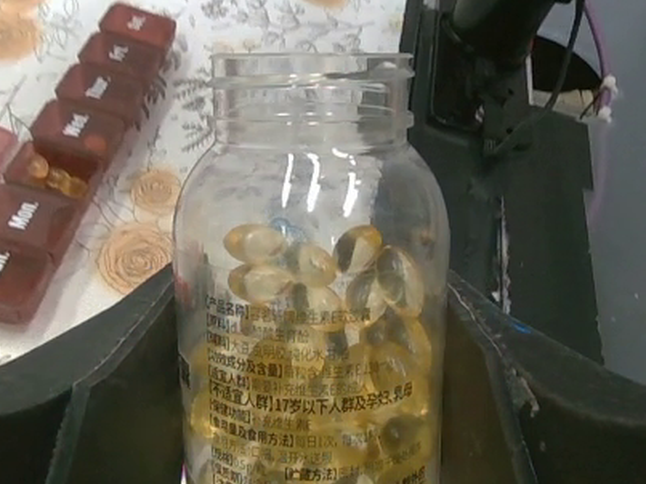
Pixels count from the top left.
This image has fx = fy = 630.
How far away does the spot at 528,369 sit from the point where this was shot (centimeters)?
8 cm.
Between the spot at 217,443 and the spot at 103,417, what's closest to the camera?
The spot at 103,417.
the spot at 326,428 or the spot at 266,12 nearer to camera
The spot at 326,428.
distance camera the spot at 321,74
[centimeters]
9 cm.
